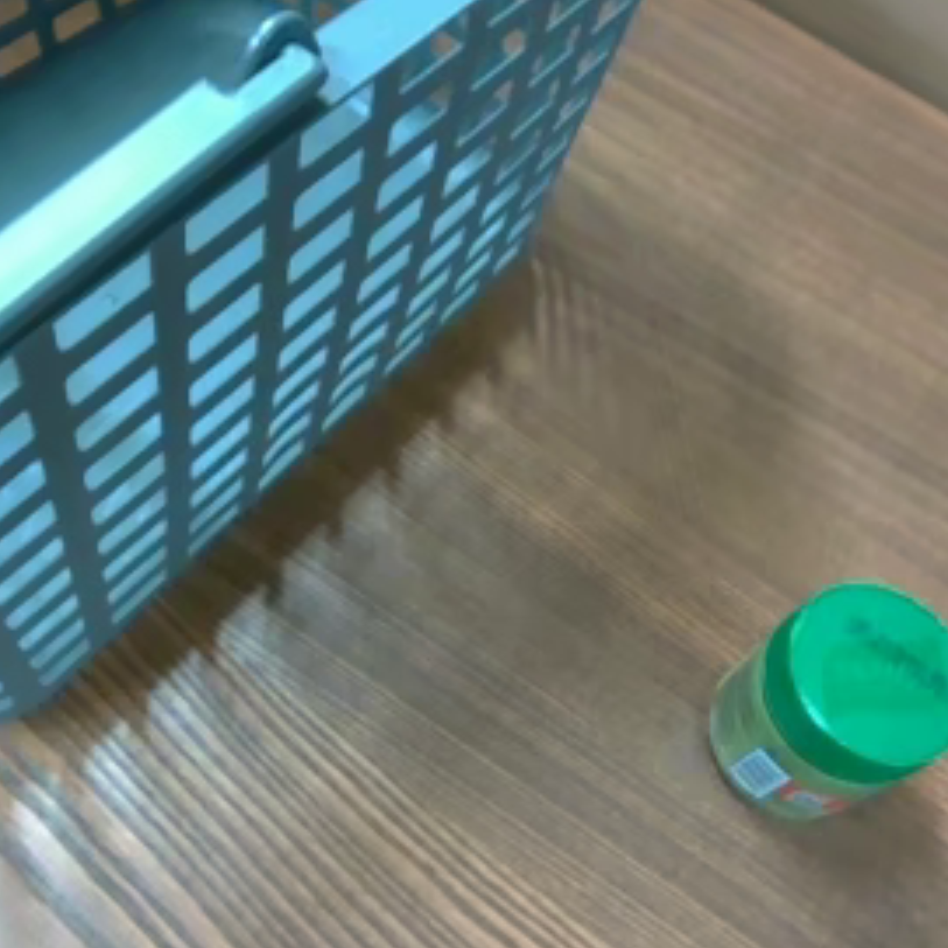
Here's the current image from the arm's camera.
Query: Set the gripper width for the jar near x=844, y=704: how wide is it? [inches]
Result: Looks like 2.4 inches.
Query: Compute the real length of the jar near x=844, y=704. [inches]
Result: 3.8 inches.
